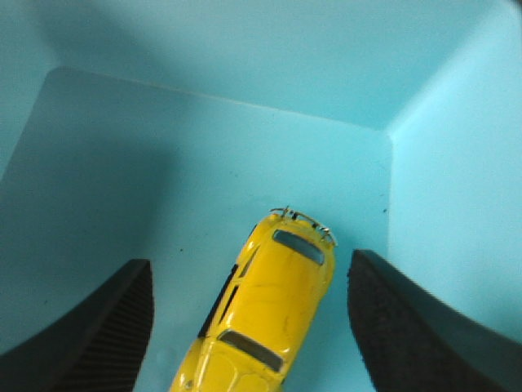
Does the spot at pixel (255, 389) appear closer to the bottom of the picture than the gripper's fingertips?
Yes
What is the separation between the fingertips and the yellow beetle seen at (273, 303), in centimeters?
7.3 cm
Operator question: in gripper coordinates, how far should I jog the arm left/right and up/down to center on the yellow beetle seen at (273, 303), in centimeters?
Right: 0.7 cm; down: 4.7 cm
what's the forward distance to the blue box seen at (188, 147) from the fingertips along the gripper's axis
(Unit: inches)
5.2 in
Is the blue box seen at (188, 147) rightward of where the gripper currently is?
No
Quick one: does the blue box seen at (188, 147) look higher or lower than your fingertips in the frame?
Higher
